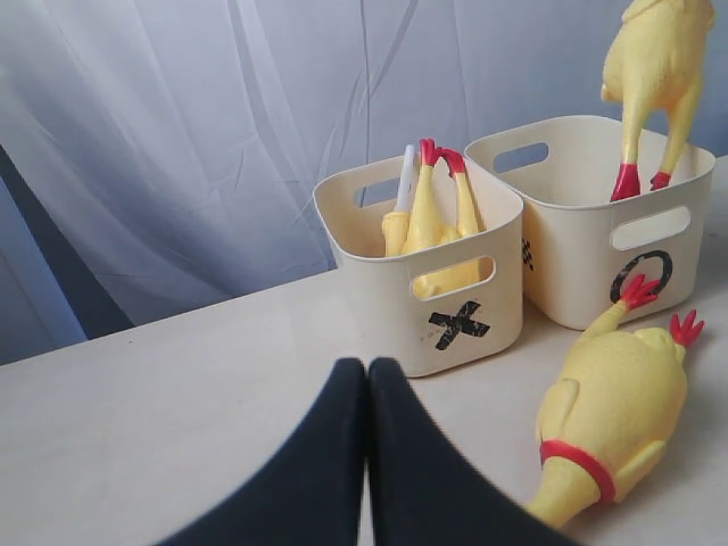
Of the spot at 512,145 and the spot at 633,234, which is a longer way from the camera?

the spot at 512,145

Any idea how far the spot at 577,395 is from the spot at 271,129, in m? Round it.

0.58 m

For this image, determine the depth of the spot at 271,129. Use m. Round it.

0.82 m

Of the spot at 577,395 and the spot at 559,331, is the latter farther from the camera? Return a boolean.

true

